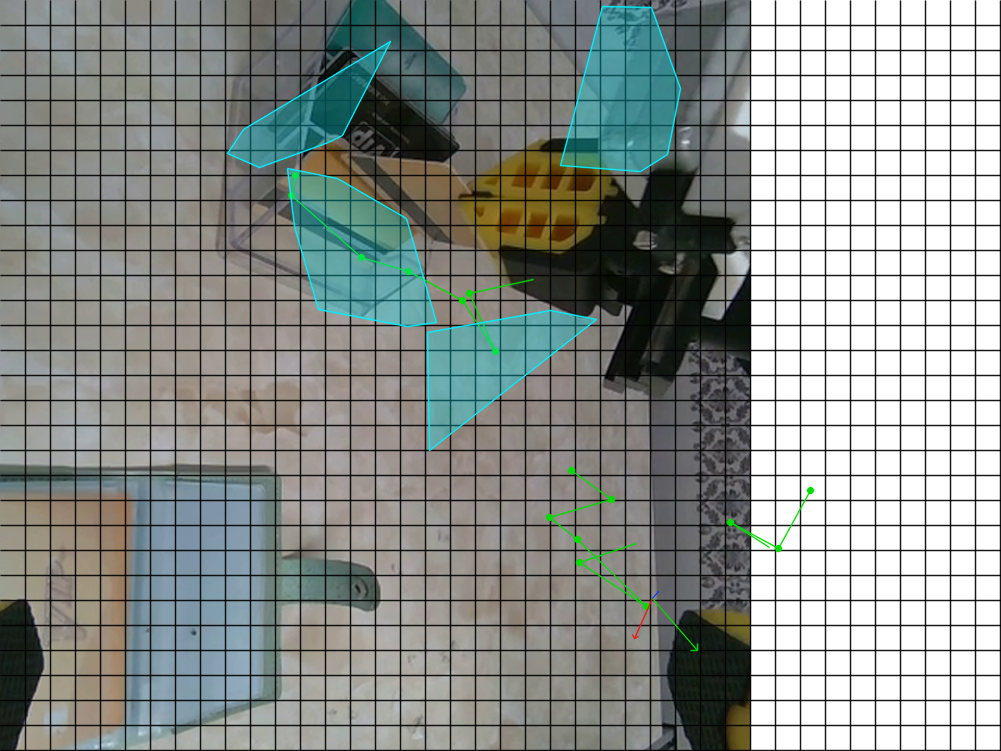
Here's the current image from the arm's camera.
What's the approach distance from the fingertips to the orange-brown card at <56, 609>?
0.098 m
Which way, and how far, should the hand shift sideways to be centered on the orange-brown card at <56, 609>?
left: 0.103 m
